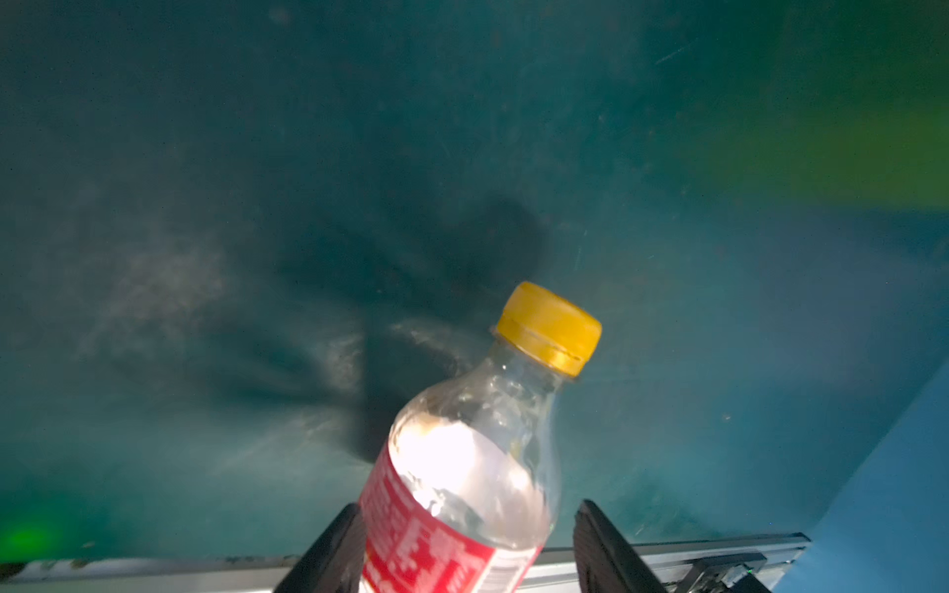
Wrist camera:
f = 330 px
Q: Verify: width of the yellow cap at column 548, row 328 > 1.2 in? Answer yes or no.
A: No
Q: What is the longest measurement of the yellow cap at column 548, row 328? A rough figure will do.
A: Approximately 1 in
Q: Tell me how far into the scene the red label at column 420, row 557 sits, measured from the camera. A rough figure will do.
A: Approximately 4 in
